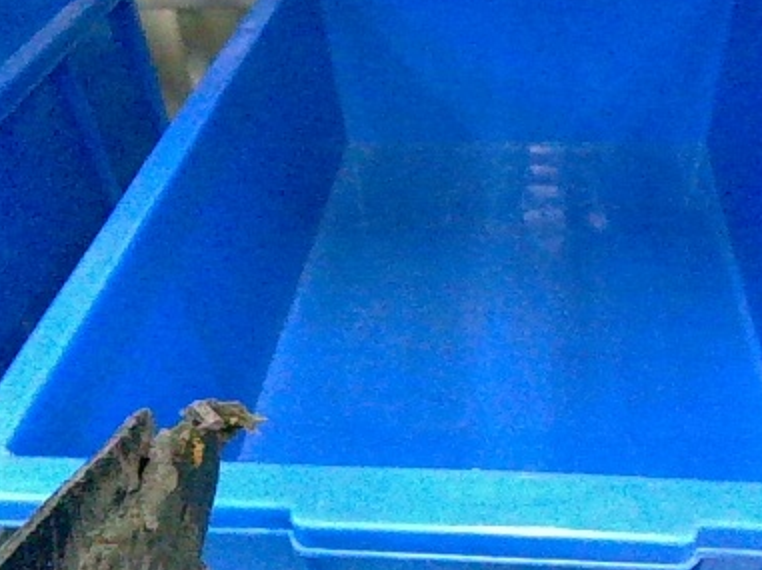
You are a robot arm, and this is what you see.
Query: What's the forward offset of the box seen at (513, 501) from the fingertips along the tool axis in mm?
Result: 97
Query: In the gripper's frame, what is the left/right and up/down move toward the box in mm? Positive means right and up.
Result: -2, -111
